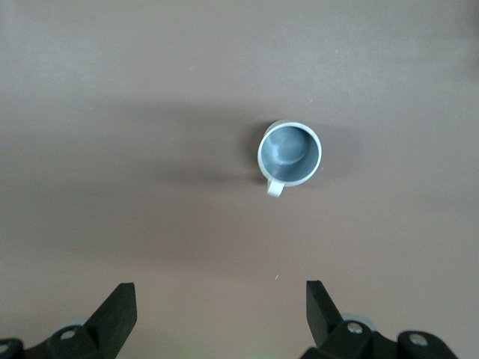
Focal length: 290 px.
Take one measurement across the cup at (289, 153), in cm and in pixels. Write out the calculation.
Real span ≈ 9.3 cm
Edge pixels: (279, 121), (299, 184)
Span in pixels = sqrt((299 - 279)^2 + (184 - 121)^2) = 66 px
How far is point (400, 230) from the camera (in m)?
0.497
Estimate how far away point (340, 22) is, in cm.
41.5
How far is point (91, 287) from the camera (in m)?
0.607
